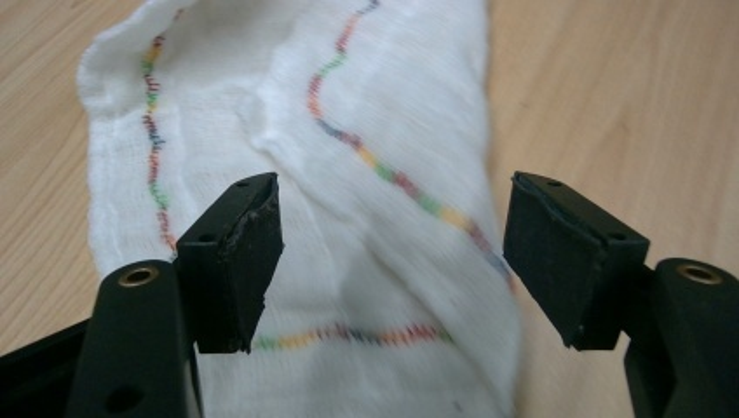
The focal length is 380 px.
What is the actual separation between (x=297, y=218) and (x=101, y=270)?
0.079m

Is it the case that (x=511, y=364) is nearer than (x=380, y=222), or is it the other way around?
(x=511, y=364)

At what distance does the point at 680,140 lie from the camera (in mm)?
149

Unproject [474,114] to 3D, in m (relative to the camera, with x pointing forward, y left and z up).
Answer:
(0.159, -0.044, 0.040)

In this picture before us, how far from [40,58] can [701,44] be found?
329mm

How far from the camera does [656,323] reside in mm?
63

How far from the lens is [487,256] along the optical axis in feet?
0.408

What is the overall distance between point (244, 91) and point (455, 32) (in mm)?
104

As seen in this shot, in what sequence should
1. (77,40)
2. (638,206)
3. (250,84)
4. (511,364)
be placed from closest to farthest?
1. (511,364)
2. (638,206)
3. (250,84)
4. (77,40)

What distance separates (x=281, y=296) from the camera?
13.6cm

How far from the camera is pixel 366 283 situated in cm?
13.5

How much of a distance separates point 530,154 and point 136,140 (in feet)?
0.571

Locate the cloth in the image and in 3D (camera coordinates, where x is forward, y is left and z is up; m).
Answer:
(365, 105), at (0.163, 0.002, 0.045)

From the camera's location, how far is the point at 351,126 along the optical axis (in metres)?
0.160

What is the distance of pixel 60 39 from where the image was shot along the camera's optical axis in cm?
20.9

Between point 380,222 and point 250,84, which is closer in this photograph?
point 380,222

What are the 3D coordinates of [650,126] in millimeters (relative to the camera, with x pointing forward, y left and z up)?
(153, -115, 34)

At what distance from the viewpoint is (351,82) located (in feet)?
0.558
